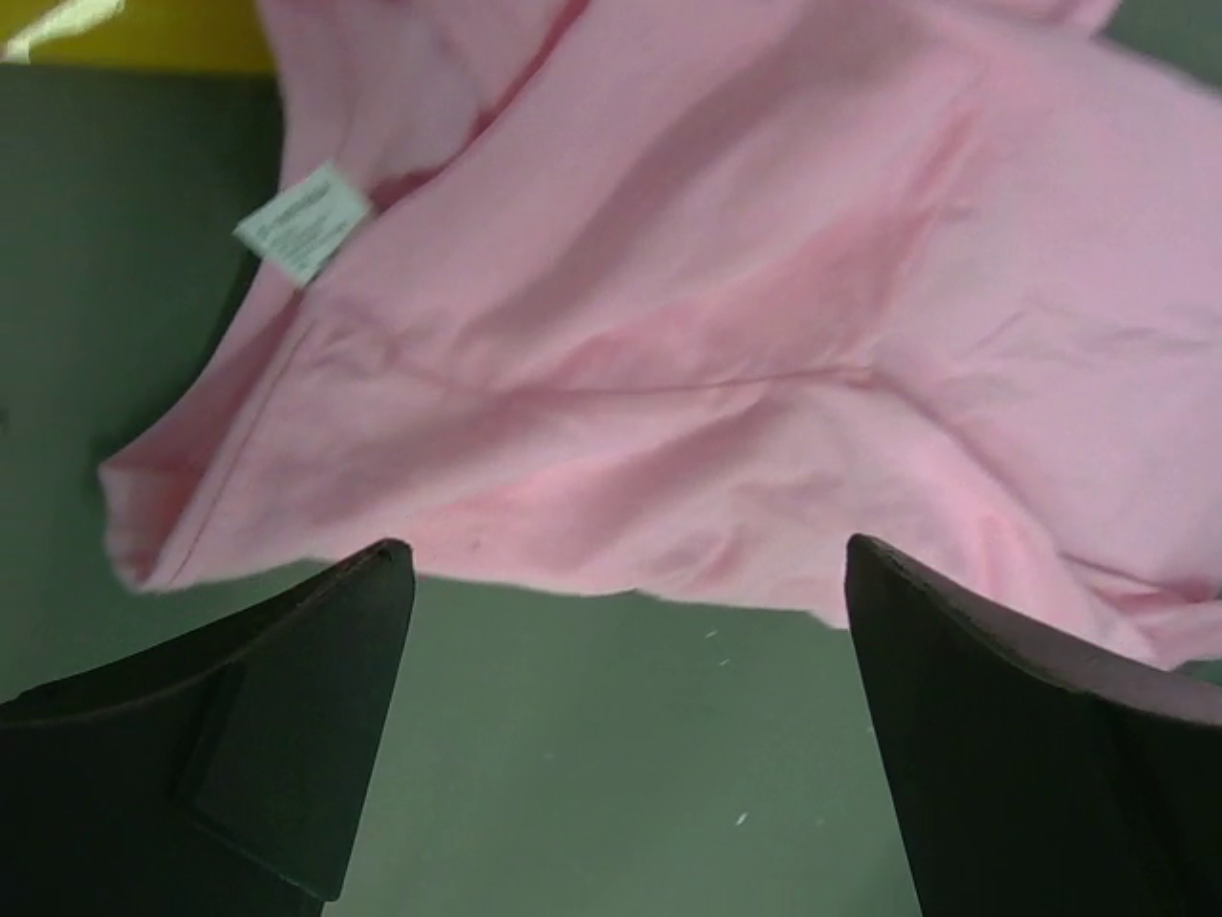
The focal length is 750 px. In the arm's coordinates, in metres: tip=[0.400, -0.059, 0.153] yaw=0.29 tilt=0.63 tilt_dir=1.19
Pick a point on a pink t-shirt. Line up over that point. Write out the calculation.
Pink t-shirt: at (722, 287)
Spot straight below the gripper: (484, 396)
Offset right in the picture ≈ 0.089 m
Offset up in the picture ≈ 0.029 m
Picture right, in the arm's axes = (cos(yaw), sin(yaw)) = (cos(0.29), sin(0.29)) = (0.958, 0.286)
Picture up, in the arm's axes = (-sin(yaw), cos(yaw)) = (-0.286, 0.958)
Move = offset right * picture right + offset up * picture up = 0.089 * (0.958, 0.286) + 0.029 * (-0.286, 0.958) = (0.077, 0.053) m
Goal = tip + move = (0.400, -0.059) + (0.077, 0.053) = (0.477, -0.006) m
Distance to move = sqrt(0.077^2 + 0.053^2) = 0.093 m
Lined up before moving (within 0.02 m)? 0.093 >= 0.02, so no
